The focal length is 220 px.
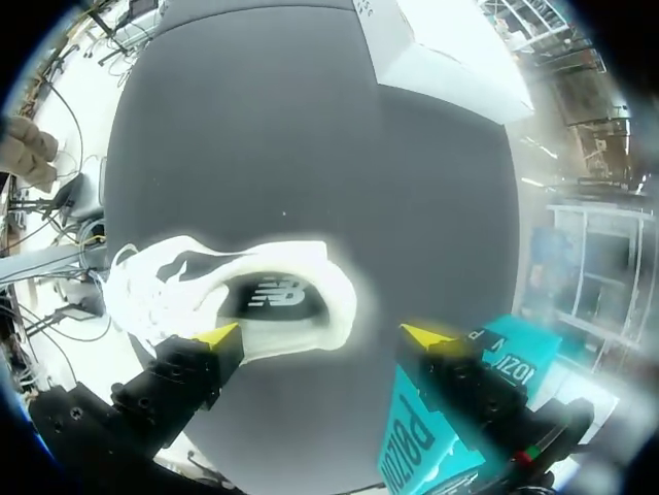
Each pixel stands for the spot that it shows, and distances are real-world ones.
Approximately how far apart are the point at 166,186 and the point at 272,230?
0.145 m

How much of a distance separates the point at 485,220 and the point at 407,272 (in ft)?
0.577

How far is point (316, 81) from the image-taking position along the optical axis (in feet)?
0.699

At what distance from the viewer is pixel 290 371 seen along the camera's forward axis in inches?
9.96

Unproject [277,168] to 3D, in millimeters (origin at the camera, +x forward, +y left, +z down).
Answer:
(221, 49, -88)

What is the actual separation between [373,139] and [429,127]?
0.099 m

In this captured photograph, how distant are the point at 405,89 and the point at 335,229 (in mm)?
231

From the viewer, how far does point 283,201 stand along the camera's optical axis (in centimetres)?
22.7

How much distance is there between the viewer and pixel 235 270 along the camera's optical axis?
5.55 inches

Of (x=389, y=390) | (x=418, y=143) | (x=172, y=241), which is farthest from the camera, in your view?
(x=389, y=390)

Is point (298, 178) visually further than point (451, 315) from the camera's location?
No

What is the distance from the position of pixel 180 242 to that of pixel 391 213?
242 millimetres

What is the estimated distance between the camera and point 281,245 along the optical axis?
9.15 inches

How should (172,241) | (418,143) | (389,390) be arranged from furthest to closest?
(389,390) > (418,143) > (172,241)

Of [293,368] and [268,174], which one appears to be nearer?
[268,174]

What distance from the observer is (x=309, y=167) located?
22.7cm

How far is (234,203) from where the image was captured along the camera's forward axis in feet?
0.717

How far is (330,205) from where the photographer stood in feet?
0.772

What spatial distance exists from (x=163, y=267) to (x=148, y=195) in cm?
11.3

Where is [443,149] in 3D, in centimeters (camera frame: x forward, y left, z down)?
(25.1, -17.2, -14.4)

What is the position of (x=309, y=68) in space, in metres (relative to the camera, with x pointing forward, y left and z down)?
(0.209, 0.017, -0.235)

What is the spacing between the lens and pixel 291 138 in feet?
0.720

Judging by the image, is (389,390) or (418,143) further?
(389,390)
